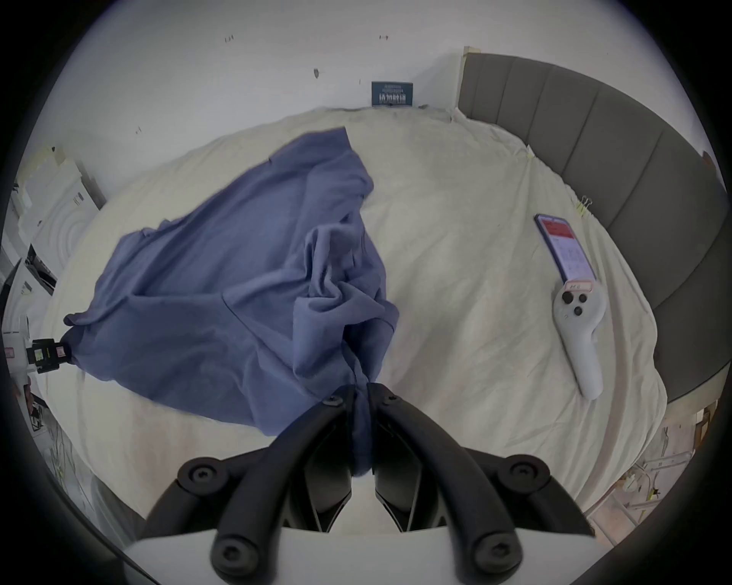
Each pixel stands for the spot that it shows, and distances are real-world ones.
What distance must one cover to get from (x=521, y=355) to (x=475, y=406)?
0.068 m

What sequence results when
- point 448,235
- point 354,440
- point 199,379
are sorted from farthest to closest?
point 448,235 → point 199,379 → point 354,440

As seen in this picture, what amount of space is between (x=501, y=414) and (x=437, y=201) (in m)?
0.257

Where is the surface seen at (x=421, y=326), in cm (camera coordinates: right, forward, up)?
(4.8, 18.6, -2.9)

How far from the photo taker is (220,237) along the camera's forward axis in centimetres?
24.5

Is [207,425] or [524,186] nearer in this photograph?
[207,425]

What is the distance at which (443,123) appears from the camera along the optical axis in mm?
456

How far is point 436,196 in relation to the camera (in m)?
0.268

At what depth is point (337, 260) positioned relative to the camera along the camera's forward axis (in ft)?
0.591

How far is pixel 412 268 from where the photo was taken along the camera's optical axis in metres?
0.215

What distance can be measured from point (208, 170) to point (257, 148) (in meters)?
0.142

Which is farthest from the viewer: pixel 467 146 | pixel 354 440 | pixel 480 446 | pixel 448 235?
pixel 467 146

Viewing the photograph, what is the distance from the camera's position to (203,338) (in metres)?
0.174

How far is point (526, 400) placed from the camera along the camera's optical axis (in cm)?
14.4

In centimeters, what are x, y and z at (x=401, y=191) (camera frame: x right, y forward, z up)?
(4.8, 27.6, 14.0)

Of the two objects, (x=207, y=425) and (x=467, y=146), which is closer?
(x=207, y=425)

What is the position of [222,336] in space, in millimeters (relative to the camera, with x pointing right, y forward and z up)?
(-138, 176, -41)

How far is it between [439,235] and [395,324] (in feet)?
0.406

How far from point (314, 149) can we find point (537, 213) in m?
0.377

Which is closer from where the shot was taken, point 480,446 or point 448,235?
point 480,446

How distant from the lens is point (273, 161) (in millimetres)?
285

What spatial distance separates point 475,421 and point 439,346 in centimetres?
7.2

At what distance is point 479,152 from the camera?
351 millimetres
